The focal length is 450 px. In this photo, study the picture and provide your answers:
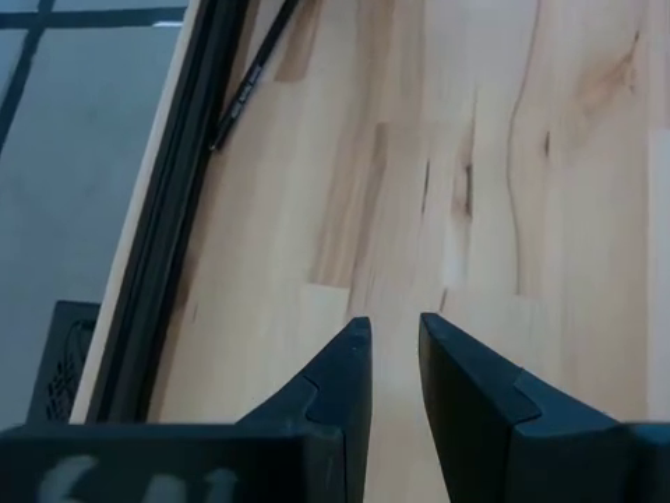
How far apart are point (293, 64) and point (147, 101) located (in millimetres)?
1325

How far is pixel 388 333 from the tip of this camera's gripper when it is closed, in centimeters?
10.0

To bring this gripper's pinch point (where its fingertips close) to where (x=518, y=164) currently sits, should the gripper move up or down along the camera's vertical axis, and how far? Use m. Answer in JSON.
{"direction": "up", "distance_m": 0.062}

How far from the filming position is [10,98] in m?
1.569

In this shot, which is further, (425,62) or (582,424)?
(425,62)

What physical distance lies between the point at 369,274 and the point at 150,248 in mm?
112

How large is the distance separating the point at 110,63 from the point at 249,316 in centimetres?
157.1

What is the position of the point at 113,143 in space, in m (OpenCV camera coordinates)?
(-0.676, -0.330, 1.403)

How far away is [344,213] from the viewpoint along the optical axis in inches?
8.99

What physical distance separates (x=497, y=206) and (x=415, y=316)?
0.065 meters

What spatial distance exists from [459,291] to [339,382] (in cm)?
14.5

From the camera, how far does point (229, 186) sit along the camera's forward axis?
0.815 feet

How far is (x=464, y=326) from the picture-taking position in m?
0.199

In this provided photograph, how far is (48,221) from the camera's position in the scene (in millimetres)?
1394

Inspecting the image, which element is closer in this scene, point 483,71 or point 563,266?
point 563,266

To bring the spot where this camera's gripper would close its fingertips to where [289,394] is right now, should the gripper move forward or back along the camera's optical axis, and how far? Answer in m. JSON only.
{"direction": "back", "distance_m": 0.041}

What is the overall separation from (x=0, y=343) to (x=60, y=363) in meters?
1.052

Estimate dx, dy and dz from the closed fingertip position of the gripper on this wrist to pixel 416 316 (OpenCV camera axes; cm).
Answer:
(2.4, 0.9, 9.7)

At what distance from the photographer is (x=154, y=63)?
1.440 metres

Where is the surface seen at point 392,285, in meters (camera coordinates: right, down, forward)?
(0.027, 0.016, 0.212)

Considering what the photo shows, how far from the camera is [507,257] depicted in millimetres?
203

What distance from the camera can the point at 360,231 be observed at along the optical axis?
8.80 inches

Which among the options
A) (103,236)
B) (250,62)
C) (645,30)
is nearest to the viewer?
(645,30)

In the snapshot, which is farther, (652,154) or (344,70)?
(344,70)

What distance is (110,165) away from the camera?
4.547 ft

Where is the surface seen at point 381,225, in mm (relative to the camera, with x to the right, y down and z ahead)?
(23, -13, 222)

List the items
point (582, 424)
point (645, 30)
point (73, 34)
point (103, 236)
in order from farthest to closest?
point (73, 34)
point (103, 236)
point (645, 30)
point (582, 424)
